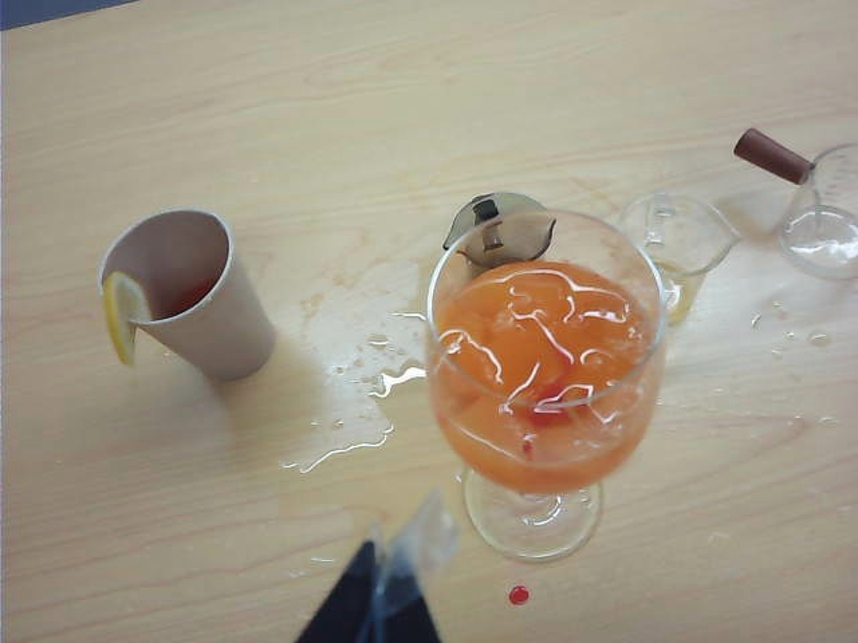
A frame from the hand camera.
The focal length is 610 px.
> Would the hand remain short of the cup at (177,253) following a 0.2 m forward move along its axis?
Yes.
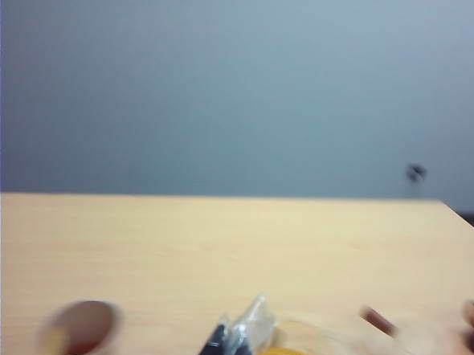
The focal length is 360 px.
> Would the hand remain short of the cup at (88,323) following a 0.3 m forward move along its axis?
No.
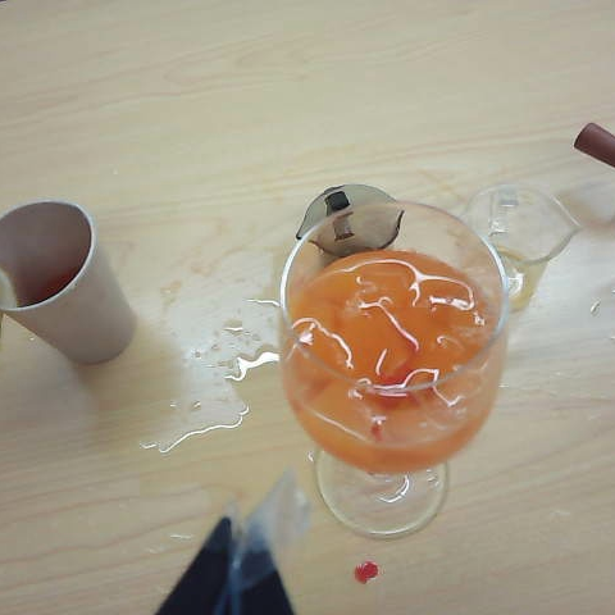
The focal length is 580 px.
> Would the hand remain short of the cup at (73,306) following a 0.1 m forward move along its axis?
Yes.
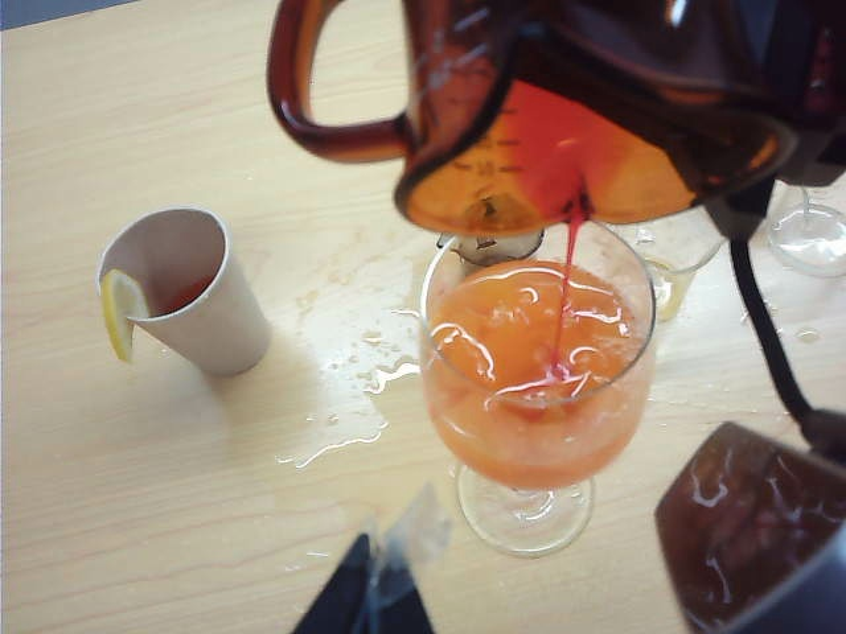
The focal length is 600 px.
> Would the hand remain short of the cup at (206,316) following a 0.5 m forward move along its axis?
No.
